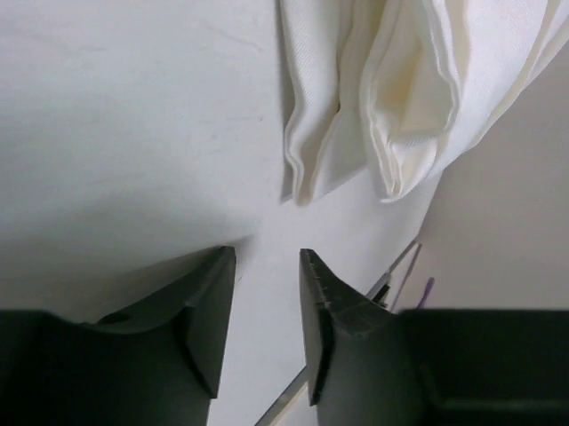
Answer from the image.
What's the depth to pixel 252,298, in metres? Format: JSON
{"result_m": 0.190}
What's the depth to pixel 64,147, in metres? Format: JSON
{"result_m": 0.076}
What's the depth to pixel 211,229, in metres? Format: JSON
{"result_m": 0.133}
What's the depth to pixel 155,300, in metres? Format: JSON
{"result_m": 0.089}
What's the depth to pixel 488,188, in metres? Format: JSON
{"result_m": 0.666}
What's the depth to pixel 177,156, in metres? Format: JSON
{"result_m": 0.104}
